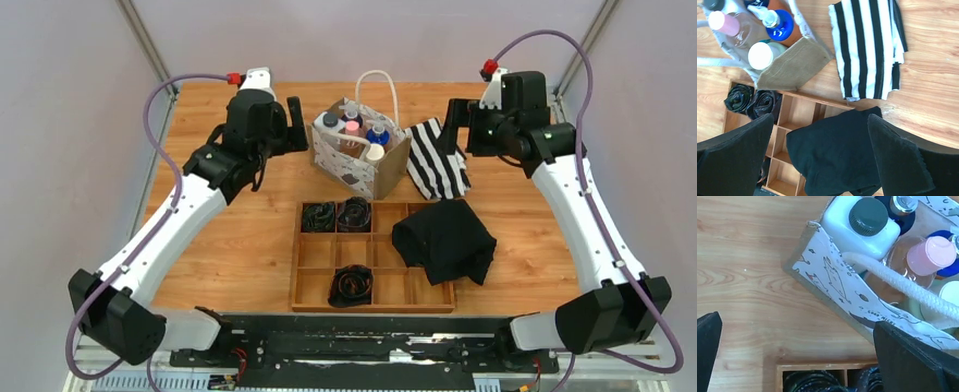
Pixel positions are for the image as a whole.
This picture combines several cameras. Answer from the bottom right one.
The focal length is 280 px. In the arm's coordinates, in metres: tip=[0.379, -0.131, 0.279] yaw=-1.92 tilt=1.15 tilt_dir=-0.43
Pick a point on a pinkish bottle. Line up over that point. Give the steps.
Pinkish bottle: pixel (929, 255)
Where the gripper would land: (767, 350)
Offset right in the picture ~ 0.122 m
Offset up in the picture ~ 0.072 m
Picture right, in the arm's axes = (cos(yaw), sin(yaw)) = (cos(-1.92), sin(-1.92)) = (-0.342, -0.940)
Picture up, in the arm's axes = (-sin(yaw), cos(yaw)) = (0.940, -0.342)
Move = offset right * picture right + offset up * picture up = 0.122 * (-0.342, -0.940) + 0.072 * (0.940, -0.342) = (0.026, -0.139) m
Goal = tip + move = (0.379, -0.131) + (0.026, -0.139) = (0.405, -0.270) m
Distance to move = sqrt(0.026**2 + (-0.139)**2) = 0.141 m
Already lined up (within 0.02 m)? 0.141 >= 0.02, so no
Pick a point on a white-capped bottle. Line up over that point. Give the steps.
White-capped bottle: pixel (958, 297)
Where the gripper would land: (767, 350)
Offset right in the picture ~ 0.182 m
Offset up in the picture ~ 0.049 m
Picture right, in the arm's axes = (cos(yaw), sin(yaw)) = (cos(-1.92), sin(-1.92)) = (-0.342, -0.940)
Picture up, in the arm's axes = (-sin(yaw), cos(yaw)) = (0.940, -0.342)
Move = offset right * picture right + offset up * picture up = 0.182 * (-0.342, -0.940) + 0.049 * (0.940, -0.342) = (-0.016, -0.188) m
Goal = tip + move = (0.379, -0.131) + (-0.016, -0.188) = (0.363, -0.319) m
Distance to move = sqrt((-0.016)**2 + (-0.188)**2) = 0.189 m
Already lined up (within 0.02 m)? 0.189 >= 0.02, so no
